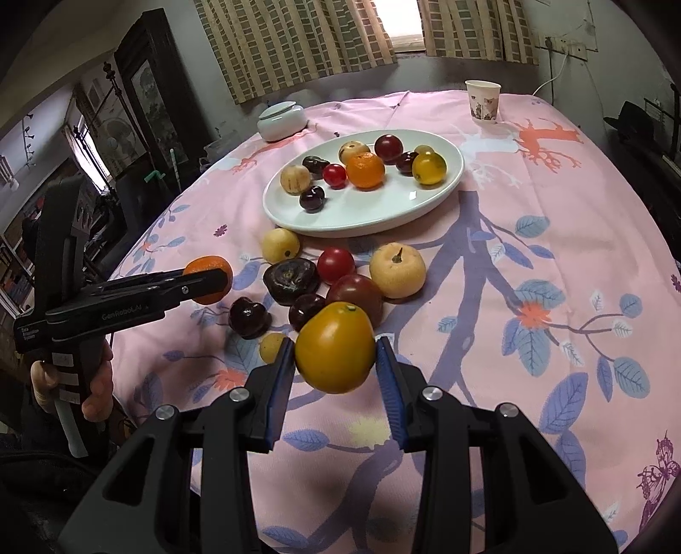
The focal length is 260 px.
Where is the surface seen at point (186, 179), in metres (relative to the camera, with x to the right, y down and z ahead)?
(-1.079, -0.711, 1.559)

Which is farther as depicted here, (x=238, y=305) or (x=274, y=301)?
(x=274, y=301)

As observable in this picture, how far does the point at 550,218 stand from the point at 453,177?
11.8cm

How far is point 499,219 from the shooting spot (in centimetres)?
22.1

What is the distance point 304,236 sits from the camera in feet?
0.933

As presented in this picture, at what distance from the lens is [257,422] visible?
0.067 metres

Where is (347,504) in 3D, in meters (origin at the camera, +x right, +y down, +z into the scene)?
(0.005, 0.117, 0.098)

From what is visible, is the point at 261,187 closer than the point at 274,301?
No

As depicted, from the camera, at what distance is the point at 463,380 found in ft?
0.472

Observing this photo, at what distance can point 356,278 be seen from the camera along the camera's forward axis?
0.604 feet

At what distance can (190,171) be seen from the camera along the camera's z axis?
1.511 metres

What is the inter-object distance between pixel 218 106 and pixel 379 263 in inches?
69.71

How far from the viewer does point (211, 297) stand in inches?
7.64

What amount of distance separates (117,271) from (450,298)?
59.7cm

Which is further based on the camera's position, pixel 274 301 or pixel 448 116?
pixel 448 116

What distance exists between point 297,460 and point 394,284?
13.5 centimetres

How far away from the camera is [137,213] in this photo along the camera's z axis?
1.651m
